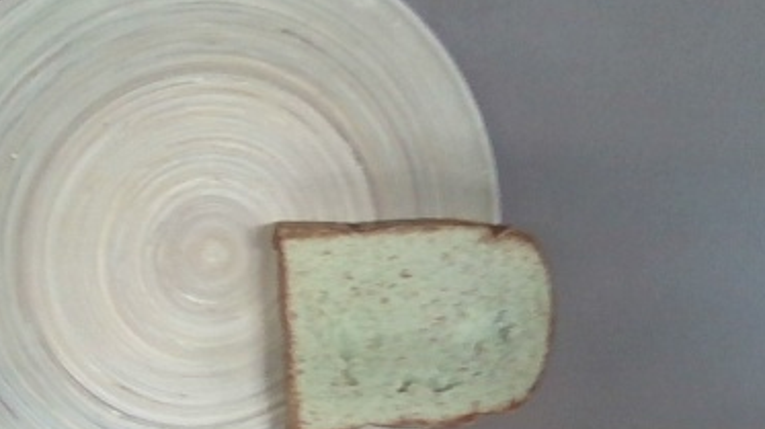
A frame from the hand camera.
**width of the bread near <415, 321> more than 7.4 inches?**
no

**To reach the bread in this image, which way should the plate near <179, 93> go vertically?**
down

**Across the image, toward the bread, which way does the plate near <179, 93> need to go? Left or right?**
right

